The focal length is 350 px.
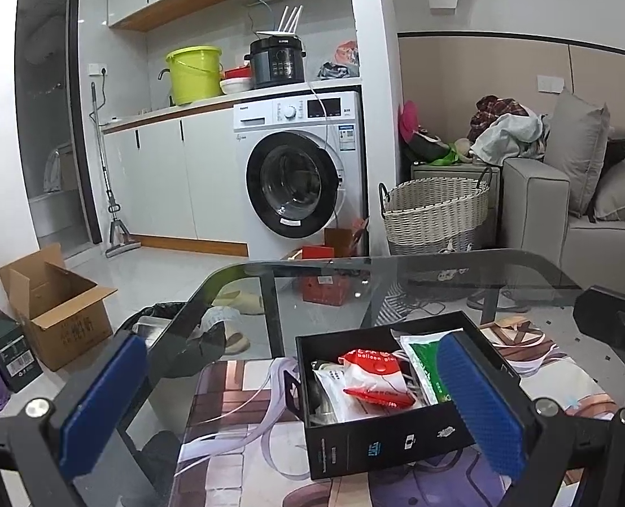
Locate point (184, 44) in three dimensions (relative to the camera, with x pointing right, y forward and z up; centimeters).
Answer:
(-95.3, 214.2, 157.4)

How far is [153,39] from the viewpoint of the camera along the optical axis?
2219mm

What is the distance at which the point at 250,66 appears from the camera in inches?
62.83

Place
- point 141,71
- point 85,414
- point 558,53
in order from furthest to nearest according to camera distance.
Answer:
point 141,71, point 558,53, point 85,414

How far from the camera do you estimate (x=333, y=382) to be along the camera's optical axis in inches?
11.31

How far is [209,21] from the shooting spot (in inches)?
79.23

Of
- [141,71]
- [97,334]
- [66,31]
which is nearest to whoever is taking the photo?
[97,334]

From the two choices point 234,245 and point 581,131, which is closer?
point 581,131

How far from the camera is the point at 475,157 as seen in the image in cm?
155.6

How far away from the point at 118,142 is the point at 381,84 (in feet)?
5.821

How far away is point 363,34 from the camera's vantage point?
1263 millimetres

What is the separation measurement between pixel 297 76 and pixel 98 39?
65.68 inches

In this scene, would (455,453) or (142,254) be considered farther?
(142,254)

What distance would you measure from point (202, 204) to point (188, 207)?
0.378 feet

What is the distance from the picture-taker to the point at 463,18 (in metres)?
1.506

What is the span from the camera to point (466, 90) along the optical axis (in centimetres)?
166.3

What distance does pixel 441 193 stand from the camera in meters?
1.491

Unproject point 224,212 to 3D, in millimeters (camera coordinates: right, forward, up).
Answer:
(-492, 1904, 227)

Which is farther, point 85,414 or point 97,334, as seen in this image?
point 97,334

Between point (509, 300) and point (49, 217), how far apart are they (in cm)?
252.8

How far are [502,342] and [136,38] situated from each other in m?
3.041

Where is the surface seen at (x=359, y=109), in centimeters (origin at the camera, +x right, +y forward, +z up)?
(21.2, 140.7, 62.0)

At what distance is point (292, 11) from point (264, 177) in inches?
36.21
